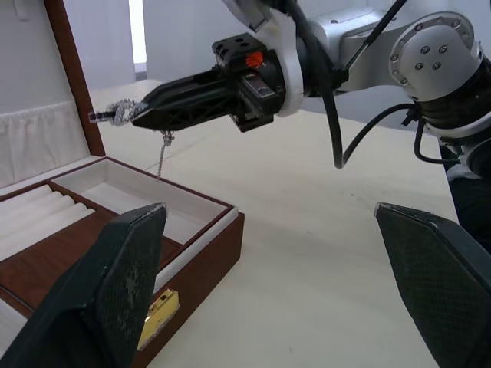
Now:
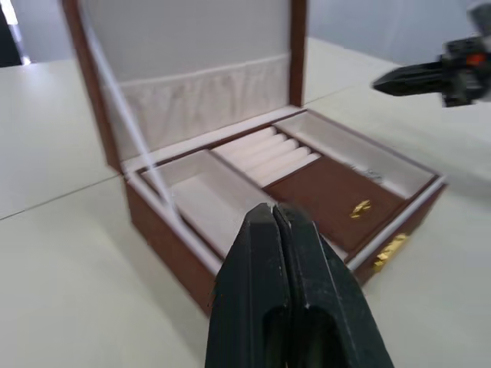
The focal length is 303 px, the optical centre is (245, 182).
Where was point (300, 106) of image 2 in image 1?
[103, 155]
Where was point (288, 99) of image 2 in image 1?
[88, 149]
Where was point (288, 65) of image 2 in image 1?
[72, 113]
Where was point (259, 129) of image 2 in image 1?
[33, 189]
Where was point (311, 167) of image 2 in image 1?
[86, 220]
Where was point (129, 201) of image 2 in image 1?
out of view
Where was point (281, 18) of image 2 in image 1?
[44, 63]
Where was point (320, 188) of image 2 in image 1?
[87, 243]
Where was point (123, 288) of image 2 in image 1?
out of view
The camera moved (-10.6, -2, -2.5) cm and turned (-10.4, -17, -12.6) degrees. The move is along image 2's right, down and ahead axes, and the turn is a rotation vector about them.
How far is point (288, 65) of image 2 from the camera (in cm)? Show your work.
In image 1: (72, 113)
Lens distortion: small
With the camera's turn undone = (72, 113) rotated by (10.4, 17, 12.6) degrees = (192, 37)
Parallax in x = 192 - 288 = -96 px
Pixels from centre = 192 - 245 = -53 px
Depth = (focal length × move right - pixels from centre × move ahead) / parallax = (303 × (-10.6) - (-53) × (-2.5)) / (-96) = (-3211.8 - 132.5) / (-96) = -3344.3 / (-96) = 34.8 cm
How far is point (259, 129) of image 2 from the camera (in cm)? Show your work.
In image 1: (33, 189)
Lens distortion: small
With the camera's turn undone = (33, 189) rotated by (10.4, 17, 12.6) degrees = (152, 104)
Parallax in x = 152 - 259 = -107 px
Pixels from centre = 152 - 245 = -93 px
Depth = (focal length × move right - pixels from centre × move ahead) / parallax = (303 × (-10.6) - (-93) × (-2.5)) / (-107) = (-3211.8 - 232.5) / (-107) = -3444.3 / (-107) = 32.2 cm
